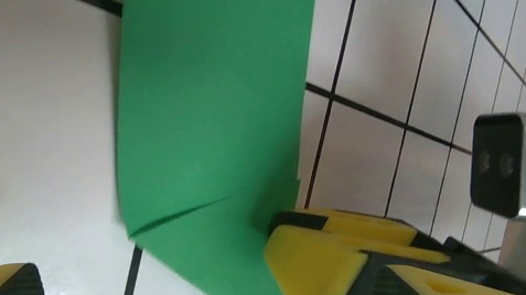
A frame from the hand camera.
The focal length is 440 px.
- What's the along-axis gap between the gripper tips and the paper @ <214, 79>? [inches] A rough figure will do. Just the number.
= 3
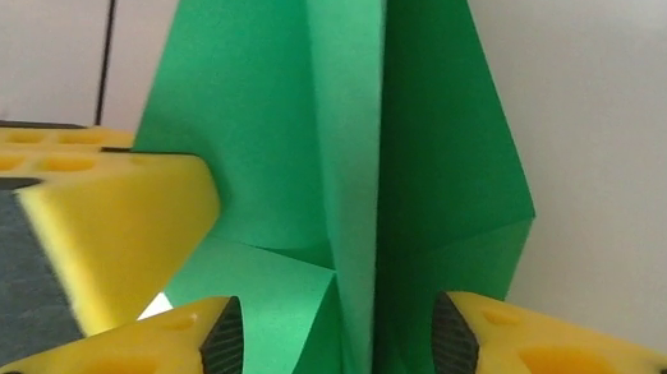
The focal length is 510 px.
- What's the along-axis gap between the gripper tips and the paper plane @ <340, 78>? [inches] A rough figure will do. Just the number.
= 1
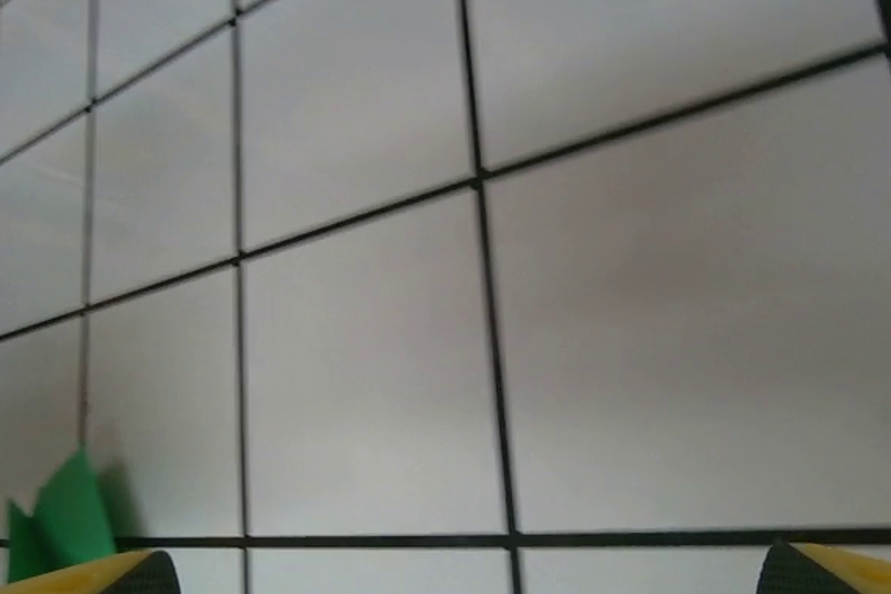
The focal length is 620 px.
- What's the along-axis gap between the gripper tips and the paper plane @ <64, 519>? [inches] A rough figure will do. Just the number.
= 5
